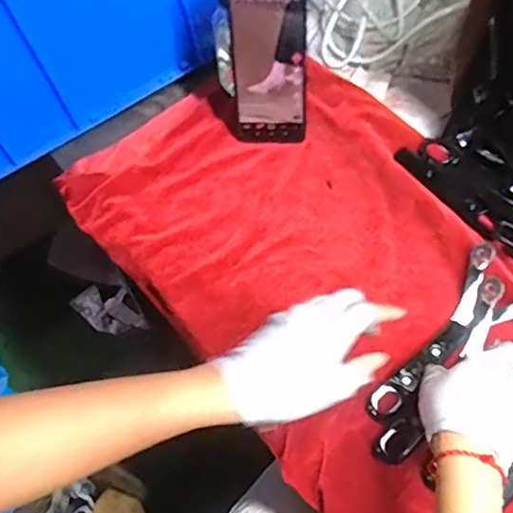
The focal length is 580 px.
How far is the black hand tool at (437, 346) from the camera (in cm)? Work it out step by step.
Edges: (495, 251), (375, 421)
Physical span across the line of sight ≈ 19.6 cm
Apparent span = √((495 - 375)² + (421 - 251)²) = 208 px
Distance from the camera = focal length · physical span / apparent span = 580 · 19.6 / 208 = 54.7 cm
